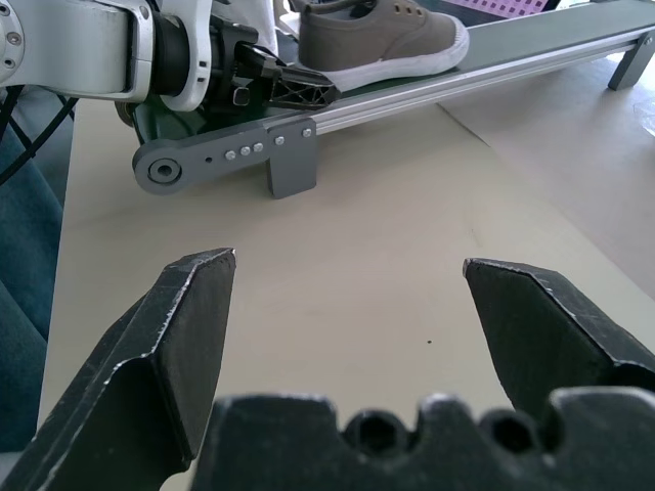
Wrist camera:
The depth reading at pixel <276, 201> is 34.2 cm.
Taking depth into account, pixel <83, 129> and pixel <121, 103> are 13.6 cm apart.
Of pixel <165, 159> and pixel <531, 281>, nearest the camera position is pixel <531, 281>.
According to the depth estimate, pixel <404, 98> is 33.2 cm from the camera.
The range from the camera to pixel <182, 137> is 28.2 cm.
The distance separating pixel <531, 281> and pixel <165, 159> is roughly 23.4 cm.
